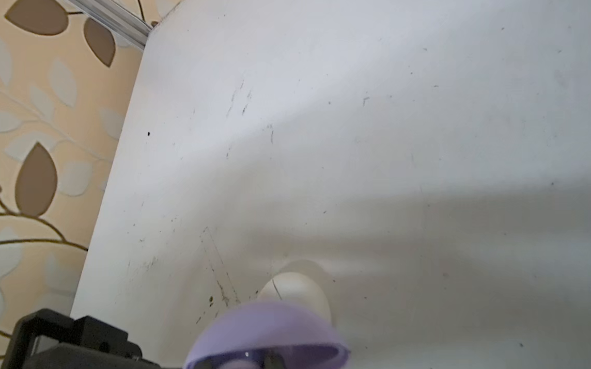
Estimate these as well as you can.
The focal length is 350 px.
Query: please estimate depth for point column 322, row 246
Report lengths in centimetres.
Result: 21.9 cm
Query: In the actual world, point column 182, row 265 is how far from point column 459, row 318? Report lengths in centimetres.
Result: 22.4 cm
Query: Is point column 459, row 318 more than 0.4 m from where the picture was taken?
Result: Nope
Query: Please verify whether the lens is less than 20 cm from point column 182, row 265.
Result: Nope
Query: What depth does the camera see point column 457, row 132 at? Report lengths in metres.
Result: 0.192 m
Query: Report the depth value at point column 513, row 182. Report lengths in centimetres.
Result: 16.9 cm
